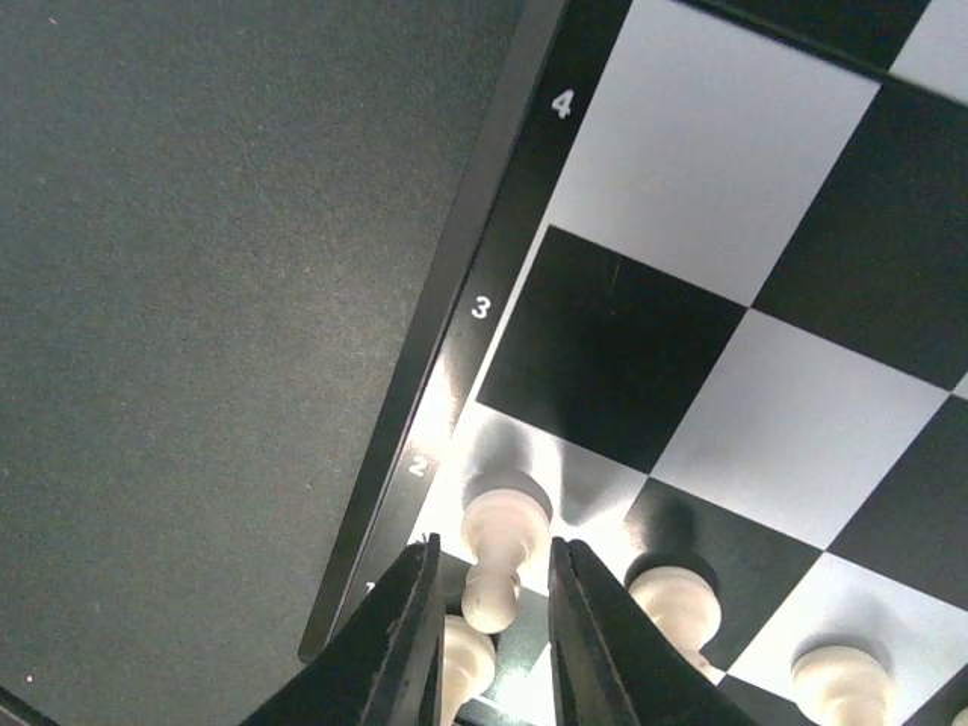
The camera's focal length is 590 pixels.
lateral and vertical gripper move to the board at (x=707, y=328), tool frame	Right: 0.031 m and up: 0.038 m.
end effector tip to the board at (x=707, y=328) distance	0.050 m.
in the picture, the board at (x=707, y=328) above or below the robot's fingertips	Above.
